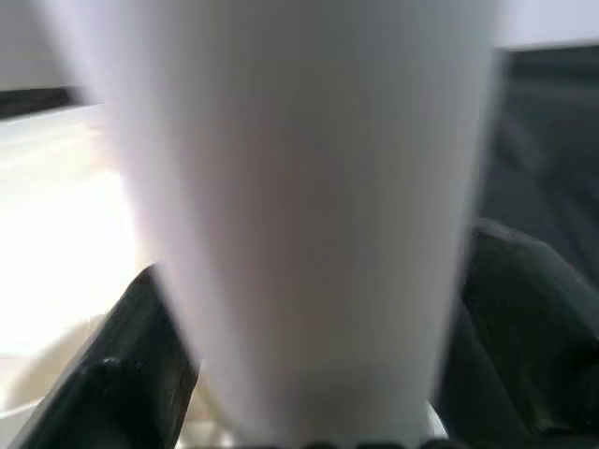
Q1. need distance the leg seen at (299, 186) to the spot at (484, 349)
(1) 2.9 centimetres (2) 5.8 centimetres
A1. 2

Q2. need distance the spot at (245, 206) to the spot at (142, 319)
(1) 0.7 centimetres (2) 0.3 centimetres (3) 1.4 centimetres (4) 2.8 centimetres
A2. 4

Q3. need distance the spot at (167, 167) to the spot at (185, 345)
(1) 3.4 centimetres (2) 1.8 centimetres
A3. 1

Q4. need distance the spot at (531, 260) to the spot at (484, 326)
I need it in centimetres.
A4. 1.7 centimetres

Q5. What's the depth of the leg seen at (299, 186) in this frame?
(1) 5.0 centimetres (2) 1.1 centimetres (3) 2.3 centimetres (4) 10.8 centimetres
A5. 1

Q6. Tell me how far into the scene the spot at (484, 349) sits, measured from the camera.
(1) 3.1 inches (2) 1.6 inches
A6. 1

